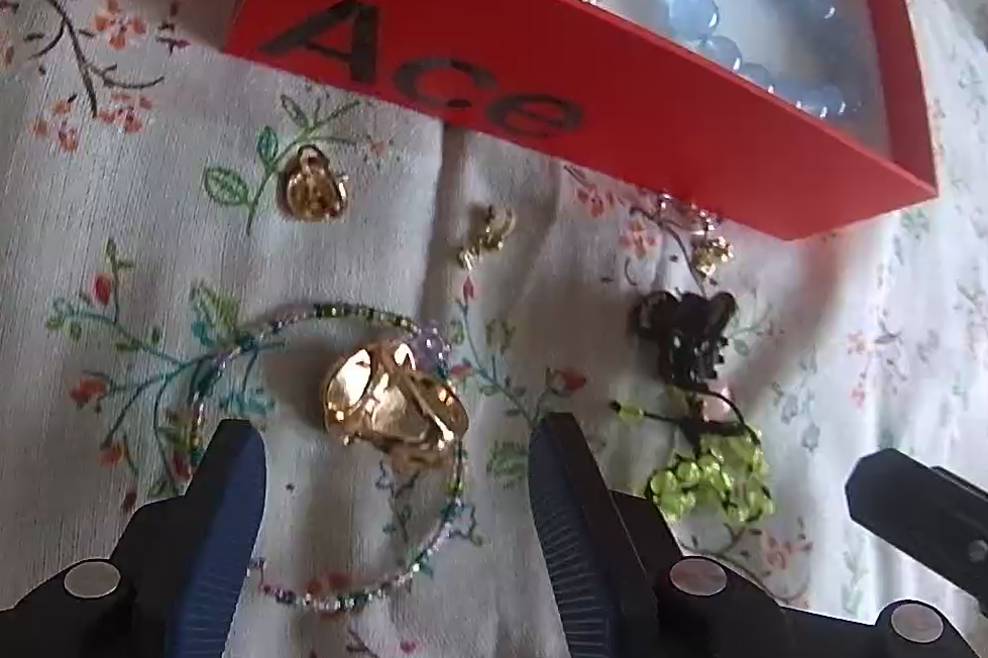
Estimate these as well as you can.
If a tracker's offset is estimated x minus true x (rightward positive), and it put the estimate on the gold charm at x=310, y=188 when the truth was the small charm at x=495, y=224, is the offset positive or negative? negative
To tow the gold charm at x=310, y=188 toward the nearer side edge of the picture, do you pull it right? no
